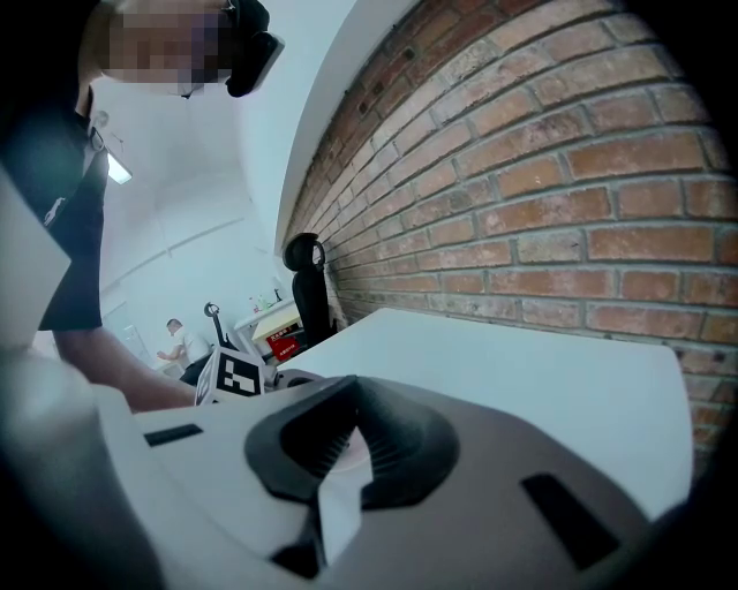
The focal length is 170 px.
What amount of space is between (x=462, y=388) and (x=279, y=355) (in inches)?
83.37

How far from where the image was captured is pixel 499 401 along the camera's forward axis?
0.18m

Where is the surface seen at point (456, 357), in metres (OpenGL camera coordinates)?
(0.172, -0.122, -0.301)

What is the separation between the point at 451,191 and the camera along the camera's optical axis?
298 mm

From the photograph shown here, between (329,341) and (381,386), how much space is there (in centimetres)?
51.6

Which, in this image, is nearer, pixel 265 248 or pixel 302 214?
pixel 302 214

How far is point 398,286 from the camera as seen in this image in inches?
22.27

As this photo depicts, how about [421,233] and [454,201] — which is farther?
[421,233]

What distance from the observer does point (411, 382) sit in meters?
0.29

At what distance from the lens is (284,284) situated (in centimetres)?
225.3

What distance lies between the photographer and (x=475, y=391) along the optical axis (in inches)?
8.57

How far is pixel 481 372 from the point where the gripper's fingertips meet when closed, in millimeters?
251

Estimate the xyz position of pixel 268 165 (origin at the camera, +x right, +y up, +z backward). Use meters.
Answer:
(-0.546, 0.716, -0.762)

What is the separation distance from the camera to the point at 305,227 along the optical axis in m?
1.08

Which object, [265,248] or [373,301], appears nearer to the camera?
[373,301]

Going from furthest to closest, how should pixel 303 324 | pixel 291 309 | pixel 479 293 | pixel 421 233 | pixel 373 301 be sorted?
1. pixel 291 309
2. pixel 373 301
3. pixel 303 324
4. pixel 421 233
5. pixel 479 293

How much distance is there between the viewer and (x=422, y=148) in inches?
11.56

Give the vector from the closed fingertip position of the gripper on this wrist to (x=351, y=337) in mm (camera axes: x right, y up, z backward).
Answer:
(-42, -87, -447)

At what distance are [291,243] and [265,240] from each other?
1.90m

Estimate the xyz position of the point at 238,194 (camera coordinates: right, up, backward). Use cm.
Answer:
(-179.2, 139.9, -191.3)

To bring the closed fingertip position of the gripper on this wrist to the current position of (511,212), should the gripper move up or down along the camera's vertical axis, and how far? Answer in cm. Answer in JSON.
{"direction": "up", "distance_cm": 18.9}

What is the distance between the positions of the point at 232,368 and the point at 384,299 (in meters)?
0.56

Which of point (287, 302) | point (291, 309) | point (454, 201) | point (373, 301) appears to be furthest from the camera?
point (287, 302)

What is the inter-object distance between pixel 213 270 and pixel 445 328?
8.501 feet

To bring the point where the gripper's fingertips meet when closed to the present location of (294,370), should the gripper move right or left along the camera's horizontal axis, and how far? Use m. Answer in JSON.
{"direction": "left", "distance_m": 0.109}

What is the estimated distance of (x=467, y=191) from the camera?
0.893 feet

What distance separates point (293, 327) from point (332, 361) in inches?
37.29
